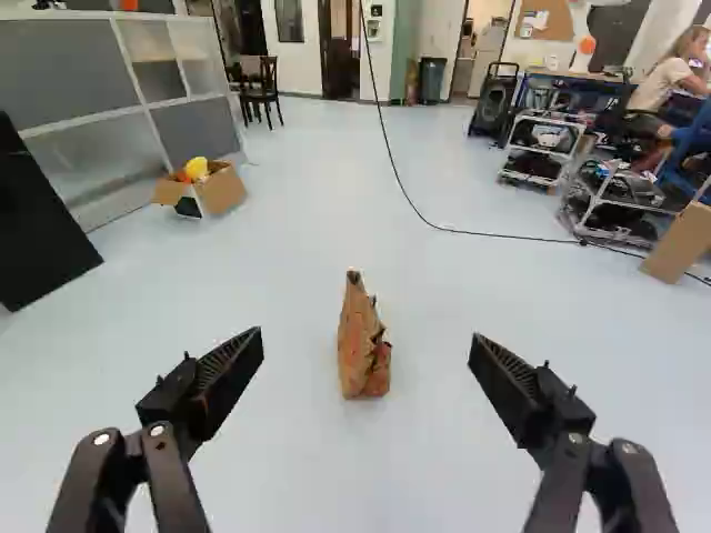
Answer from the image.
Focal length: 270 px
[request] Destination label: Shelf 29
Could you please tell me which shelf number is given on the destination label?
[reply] Shelf 29
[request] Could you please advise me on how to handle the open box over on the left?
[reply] Support it from underneath and keep it upright so that nothing falls out of its open top.
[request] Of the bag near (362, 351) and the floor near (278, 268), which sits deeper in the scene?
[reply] The floor
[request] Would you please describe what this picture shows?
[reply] A gripper's two dark jaws are open on either side of a brownish-orange, rough-looking object on a pale floor, in a room with equipment carts, a cable and a seated person in the background.
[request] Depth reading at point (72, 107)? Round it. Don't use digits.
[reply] One hundred fifty-nine centimetres
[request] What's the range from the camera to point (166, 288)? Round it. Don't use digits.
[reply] One hundred fifty centimetres
